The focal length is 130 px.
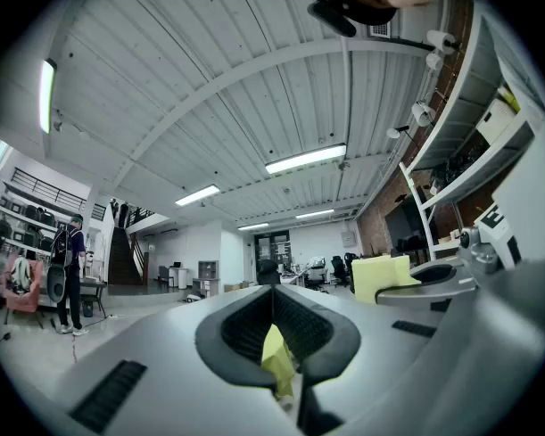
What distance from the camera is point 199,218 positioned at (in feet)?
14.222

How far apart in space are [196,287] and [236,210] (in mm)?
2862

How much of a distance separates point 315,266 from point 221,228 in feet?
10.893

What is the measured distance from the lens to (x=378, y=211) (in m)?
3.138

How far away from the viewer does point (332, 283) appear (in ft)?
14.980

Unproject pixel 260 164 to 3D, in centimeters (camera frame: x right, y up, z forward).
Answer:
(-21.1, 98.6, 236.1)

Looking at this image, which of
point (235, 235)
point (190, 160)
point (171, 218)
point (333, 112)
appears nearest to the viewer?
point (333, 112)

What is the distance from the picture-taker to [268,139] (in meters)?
1.849

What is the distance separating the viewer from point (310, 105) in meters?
1.356

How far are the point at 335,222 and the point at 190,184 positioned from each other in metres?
5.218

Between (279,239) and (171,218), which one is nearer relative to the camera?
(171,218)

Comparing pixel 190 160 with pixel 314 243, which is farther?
pixel 314 243

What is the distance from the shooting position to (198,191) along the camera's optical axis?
7.402 feet

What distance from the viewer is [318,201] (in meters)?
4.042

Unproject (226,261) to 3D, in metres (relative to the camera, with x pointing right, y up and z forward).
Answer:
(-1.580, -1.493, 4.302)

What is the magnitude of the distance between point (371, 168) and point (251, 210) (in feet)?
11.815

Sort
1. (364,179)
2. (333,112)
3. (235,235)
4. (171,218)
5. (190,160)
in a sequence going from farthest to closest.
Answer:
1. (235,235)
2. (171,218)
3. (364,179)
4. (190,160)
5. (333,112)

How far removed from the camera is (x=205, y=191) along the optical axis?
2.269m

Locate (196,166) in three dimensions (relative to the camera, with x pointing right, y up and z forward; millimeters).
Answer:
(-1384, 953, 2176)

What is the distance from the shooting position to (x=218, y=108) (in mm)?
1289

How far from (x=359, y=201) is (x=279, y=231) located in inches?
125.89

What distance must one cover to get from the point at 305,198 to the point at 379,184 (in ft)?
6.450
